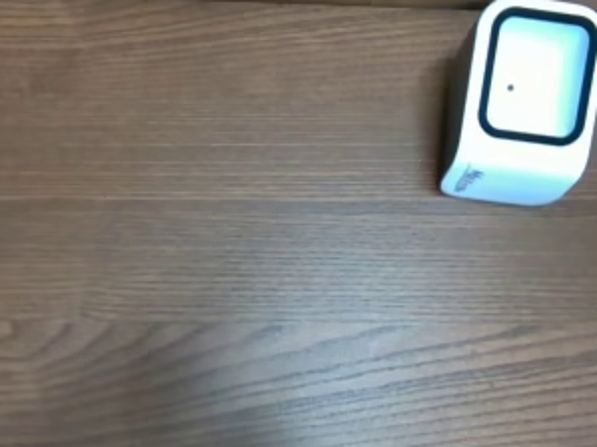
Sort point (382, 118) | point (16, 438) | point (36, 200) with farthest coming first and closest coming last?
1. point (382, 118)
2. point (36, 200)
3. point (16, 438)

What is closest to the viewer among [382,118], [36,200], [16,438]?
[16,438]

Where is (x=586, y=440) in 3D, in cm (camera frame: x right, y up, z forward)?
(20.4, -15.4, 45.4)

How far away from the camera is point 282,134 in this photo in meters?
0.50

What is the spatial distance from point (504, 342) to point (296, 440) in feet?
0.54

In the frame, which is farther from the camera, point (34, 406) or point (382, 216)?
point (382, 216)

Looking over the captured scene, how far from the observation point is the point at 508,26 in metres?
0.44

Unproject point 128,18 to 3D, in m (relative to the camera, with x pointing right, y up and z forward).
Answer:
(-0.133, 0.158, 0.513)

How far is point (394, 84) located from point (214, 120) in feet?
0.47

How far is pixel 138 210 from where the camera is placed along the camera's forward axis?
0.47 metres

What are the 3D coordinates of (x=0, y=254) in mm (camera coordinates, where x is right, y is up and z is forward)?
(-213, -22, 455)

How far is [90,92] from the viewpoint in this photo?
19.43 inches

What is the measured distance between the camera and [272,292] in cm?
46.3

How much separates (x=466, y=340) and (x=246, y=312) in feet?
0.52

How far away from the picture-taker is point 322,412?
443 millimetres

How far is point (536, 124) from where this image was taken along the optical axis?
0.44 metres

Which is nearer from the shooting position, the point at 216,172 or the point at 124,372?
the point at 124,372

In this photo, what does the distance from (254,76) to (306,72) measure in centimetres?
4.0

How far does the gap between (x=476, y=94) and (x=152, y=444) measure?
31.9cm

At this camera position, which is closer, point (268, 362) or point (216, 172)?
point (268, 362)

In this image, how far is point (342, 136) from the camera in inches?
19.71

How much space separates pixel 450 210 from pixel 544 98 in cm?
10.2

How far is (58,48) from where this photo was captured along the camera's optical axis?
1.645 feet
